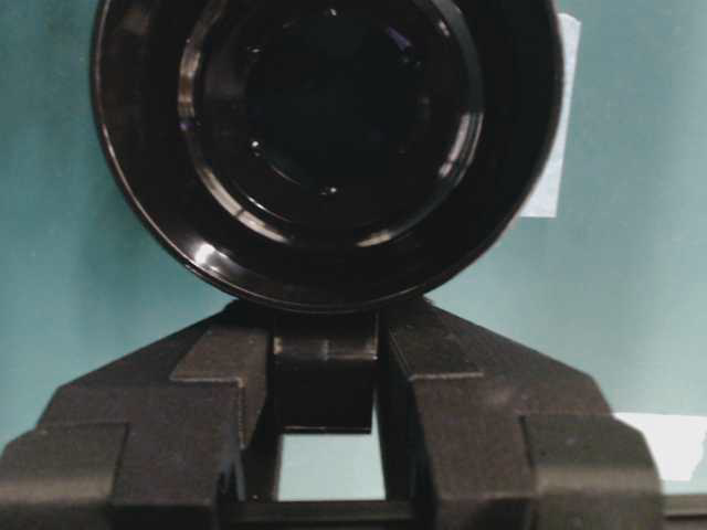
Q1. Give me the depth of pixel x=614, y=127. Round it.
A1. The depth is 7 inches.

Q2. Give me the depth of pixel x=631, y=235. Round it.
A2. The depth is 7 inches.

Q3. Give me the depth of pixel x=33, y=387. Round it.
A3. The depth is 7 inches.

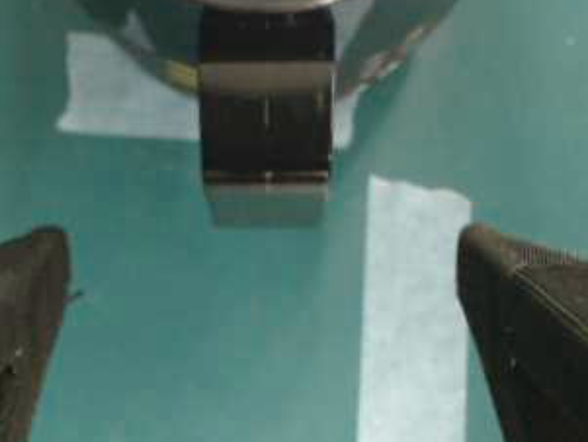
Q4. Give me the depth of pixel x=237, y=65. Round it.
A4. The depth is 6 inches.

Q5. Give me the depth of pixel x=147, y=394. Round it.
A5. The depth is 8 inches.

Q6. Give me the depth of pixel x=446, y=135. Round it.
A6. The depth is 8 inches.

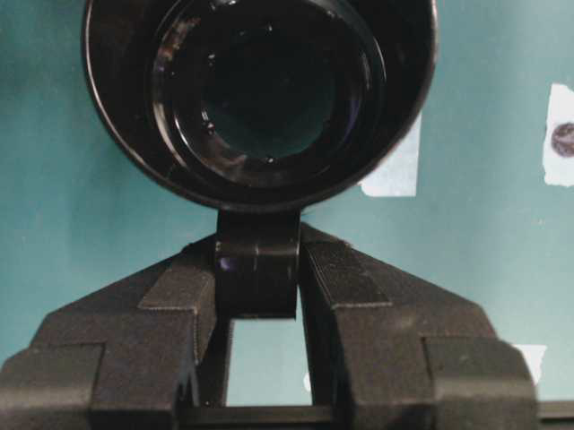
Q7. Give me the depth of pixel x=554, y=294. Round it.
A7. The depth is 7 inches.

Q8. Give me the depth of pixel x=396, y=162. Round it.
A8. The depth is 7 inches.

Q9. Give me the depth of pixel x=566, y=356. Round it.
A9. The depth is 7 inches.

